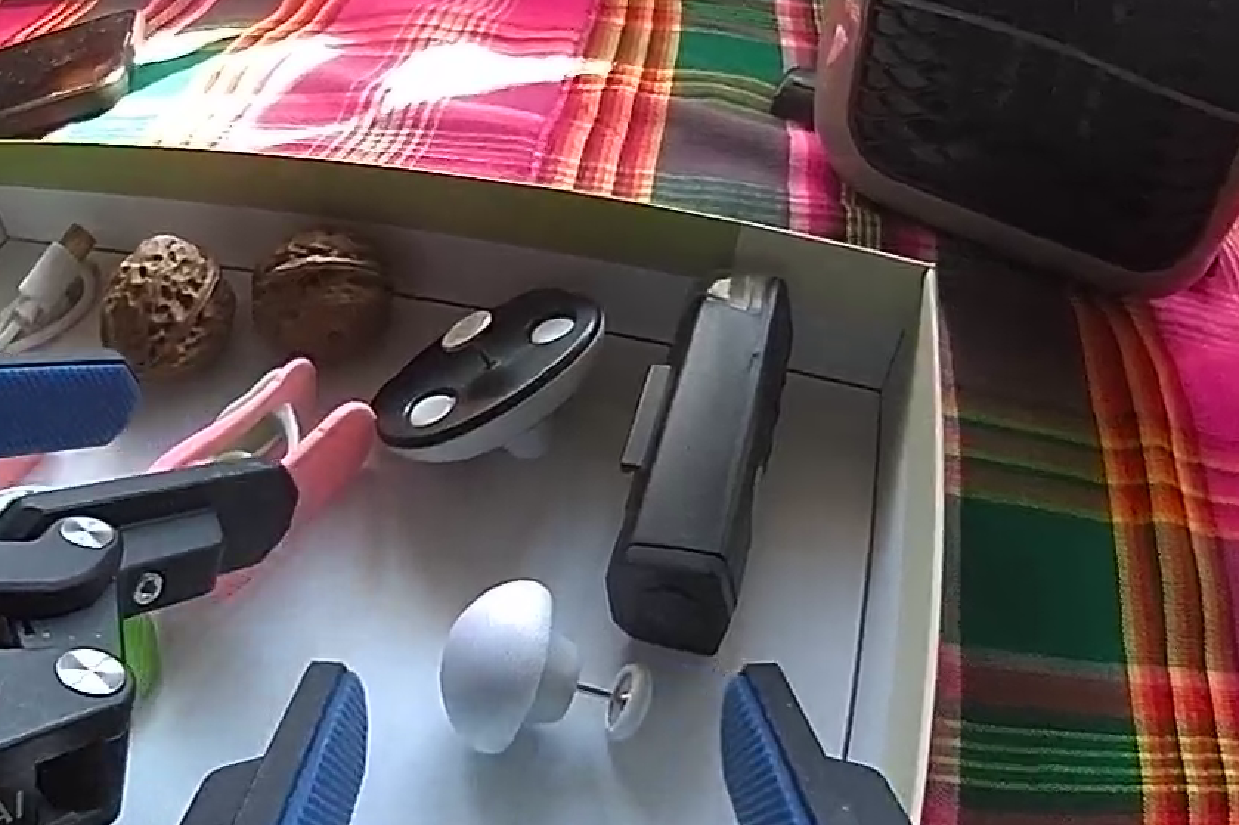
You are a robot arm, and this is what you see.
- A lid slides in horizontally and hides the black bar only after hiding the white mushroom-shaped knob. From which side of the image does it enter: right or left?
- Left.
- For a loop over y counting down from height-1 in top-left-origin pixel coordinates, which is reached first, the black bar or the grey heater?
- The black bar.
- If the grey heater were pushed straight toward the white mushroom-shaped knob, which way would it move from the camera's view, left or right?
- Left.
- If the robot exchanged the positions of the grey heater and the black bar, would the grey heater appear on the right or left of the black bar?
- Left.
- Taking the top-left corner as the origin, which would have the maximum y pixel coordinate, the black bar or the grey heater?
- The black bar.
